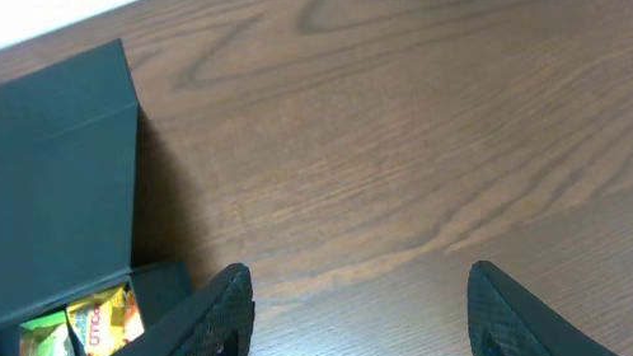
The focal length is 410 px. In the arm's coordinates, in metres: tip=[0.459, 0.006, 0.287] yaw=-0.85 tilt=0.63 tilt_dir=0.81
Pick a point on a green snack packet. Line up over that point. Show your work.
Green snack packet: pixel (46, 347)
Where the gripper would land: (377, 244)
Offset right in the image ≈ -0.286 m
Offset up in the image ≈ -0.087 m
Image right, in the arm's axes = (cos(yaw), sin(yaw)) = (cos(-0.85), sin(-0.85)) = (0.660, -0.751)
Image up, in the arm's axes = (-sin(yaw), cos(yaw)) = (0.751, 0.660)
Move = offset right × image right + offset up × image up = -0.286 × (0.660, -0.751) + (-0.087) × (0.751, 0.660) = (-0.254, 0.157) m
Goal = tip + move = (0.459, 0.006) + (-0.254, 0.157) = (0.205, 0.163) m
Length of the move = √((-0.254)² + 0.157²) = 0.299 m
Lined up to begin with (within 0.02 m)? 0.299 ≥ 0.02, so no
